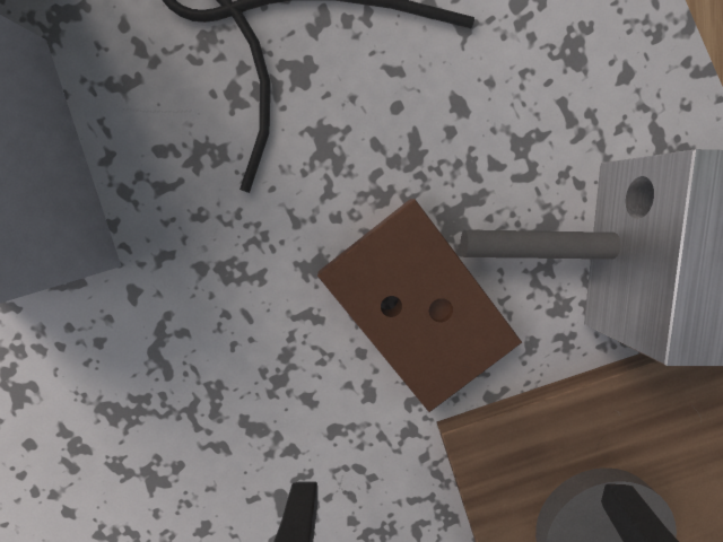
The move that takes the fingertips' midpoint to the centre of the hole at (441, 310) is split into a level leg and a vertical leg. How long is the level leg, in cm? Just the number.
3.8
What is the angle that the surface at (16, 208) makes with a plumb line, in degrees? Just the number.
0
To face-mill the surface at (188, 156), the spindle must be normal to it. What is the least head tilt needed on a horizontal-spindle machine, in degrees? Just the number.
90
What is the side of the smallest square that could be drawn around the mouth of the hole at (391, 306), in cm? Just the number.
0.8
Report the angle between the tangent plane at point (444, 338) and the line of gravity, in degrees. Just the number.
90
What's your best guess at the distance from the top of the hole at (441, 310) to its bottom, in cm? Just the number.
0.4
